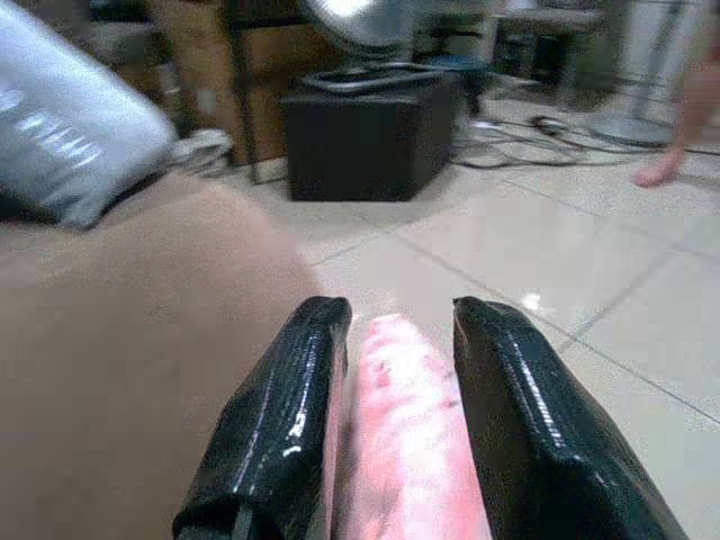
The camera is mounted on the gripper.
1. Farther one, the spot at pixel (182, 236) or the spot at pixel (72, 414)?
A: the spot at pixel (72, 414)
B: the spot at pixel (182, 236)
B: the spot at pixel (182, 236)
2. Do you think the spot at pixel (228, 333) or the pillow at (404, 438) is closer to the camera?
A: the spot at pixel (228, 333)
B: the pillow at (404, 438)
B: the pillow at (404, 438)
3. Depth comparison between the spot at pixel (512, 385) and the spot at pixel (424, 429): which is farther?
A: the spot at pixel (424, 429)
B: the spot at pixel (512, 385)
A: the spot at pixel (424, 429)
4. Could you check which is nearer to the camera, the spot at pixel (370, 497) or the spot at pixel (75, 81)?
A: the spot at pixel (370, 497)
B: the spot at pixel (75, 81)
A: the spot at pixel (370, 497)
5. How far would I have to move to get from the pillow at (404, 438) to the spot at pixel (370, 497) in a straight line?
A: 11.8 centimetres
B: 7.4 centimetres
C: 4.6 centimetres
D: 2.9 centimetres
C: 4.6 centimetres
